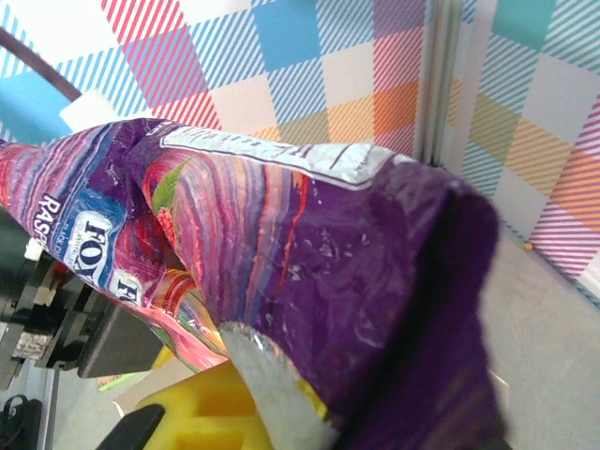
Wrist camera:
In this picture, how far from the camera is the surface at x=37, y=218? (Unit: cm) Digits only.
9.5
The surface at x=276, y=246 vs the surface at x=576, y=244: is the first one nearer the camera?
yep
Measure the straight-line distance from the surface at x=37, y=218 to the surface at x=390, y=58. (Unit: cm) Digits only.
60.8
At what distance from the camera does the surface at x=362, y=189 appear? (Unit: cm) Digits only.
6.4
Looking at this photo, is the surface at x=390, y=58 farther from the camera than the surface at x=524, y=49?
yep
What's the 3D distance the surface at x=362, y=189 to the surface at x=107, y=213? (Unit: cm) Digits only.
6.5
